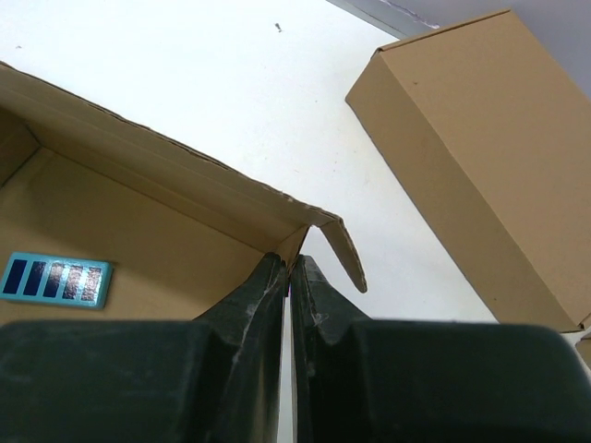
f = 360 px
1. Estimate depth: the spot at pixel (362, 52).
About 38.1 cm.
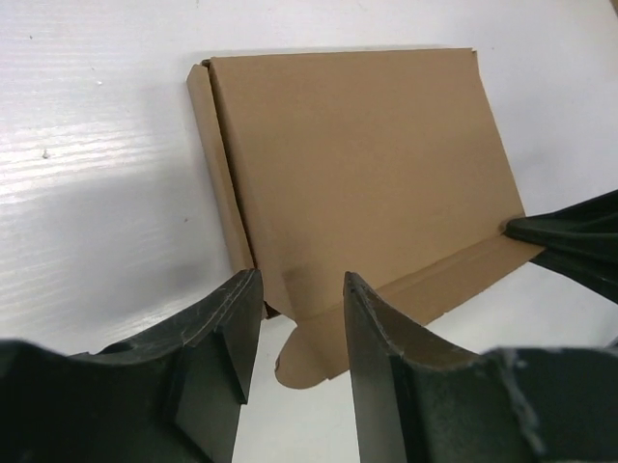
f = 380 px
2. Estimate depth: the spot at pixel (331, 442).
About 27.3 cm.
